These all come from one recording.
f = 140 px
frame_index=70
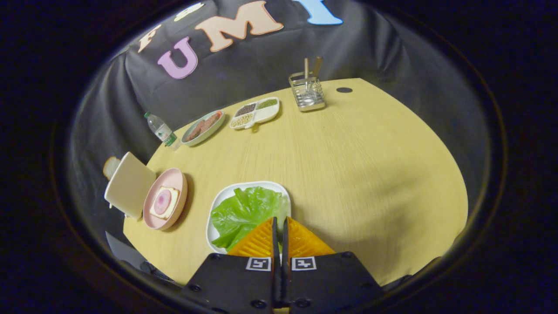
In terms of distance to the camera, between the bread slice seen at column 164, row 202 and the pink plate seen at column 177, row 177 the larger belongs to the pink plate.
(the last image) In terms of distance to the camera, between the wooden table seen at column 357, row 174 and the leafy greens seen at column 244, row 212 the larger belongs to the wooden table.
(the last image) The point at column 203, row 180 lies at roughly 0.295 metres from the camera.
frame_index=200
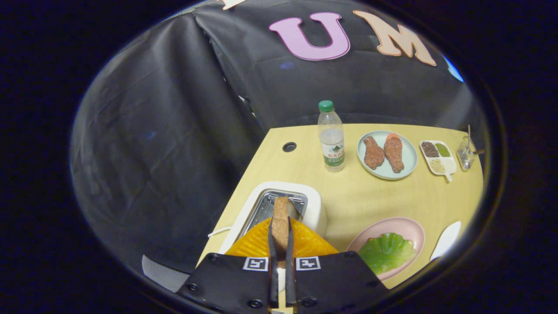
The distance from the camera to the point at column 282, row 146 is 0.579 metres.
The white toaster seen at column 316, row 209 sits 0.172 metres from the camera.
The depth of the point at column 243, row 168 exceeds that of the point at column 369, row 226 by 0.510 metres.
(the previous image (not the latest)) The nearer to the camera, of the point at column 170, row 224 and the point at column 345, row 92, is the point at column 170, row 224.
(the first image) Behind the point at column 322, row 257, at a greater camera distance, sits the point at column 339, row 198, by 0.115 metres.
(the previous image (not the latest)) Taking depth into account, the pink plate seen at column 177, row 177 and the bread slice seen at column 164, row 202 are 0.092 metres apart.
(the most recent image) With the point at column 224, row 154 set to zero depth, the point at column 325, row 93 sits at -0.087 metres.
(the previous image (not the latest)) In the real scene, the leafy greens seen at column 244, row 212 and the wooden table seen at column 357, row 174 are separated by 0.172 metres, point to point.
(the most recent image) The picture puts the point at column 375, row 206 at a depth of 0.282 metres.
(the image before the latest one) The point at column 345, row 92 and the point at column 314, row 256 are 0.513 metres apart.
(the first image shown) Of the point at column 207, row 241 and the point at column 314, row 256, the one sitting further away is the point at column 207, row 241.
